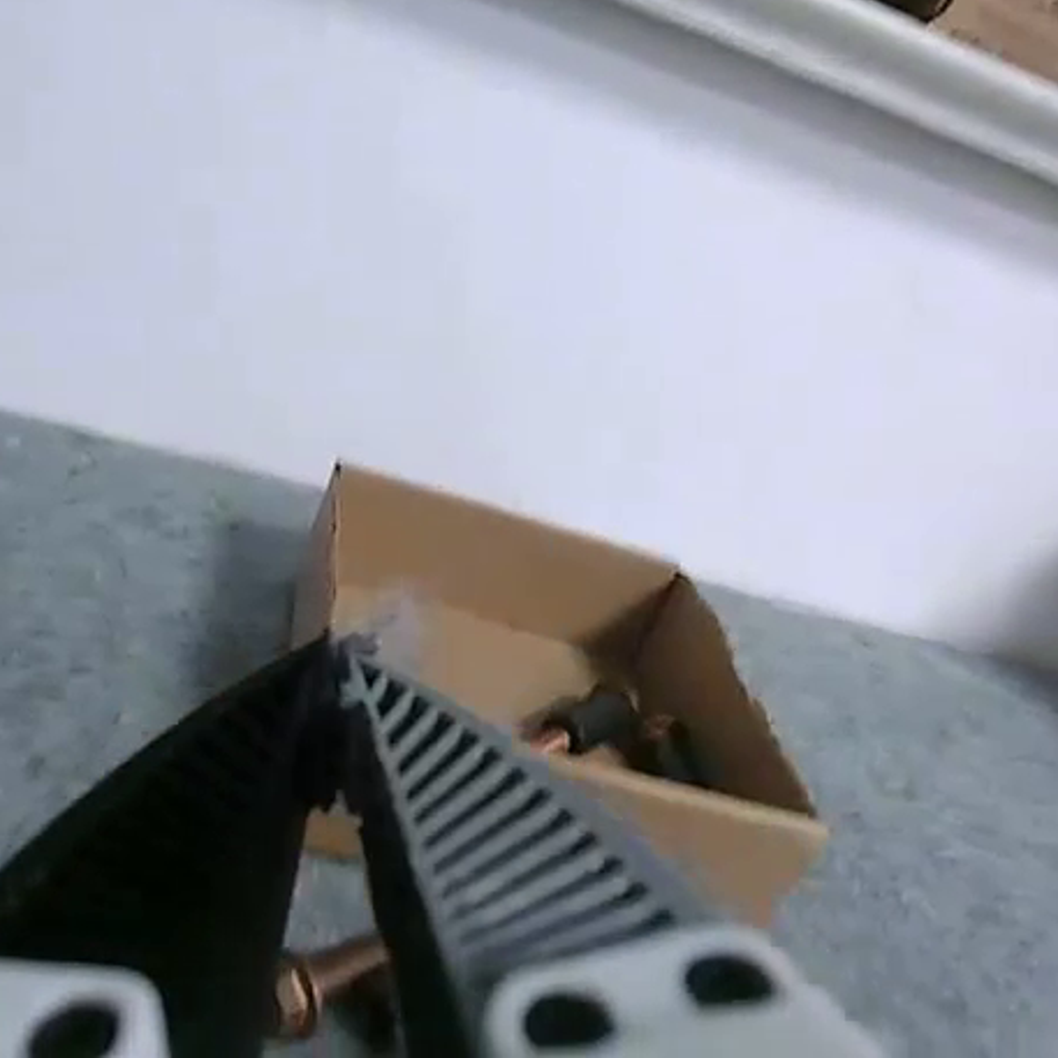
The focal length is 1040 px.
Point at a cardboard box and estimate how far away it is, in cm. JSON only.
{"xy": [531, 612], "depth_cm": 42.5}
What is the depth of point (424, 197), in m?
0.43
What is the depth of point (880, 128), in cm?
43.5
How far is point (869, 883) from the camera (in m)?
0.37
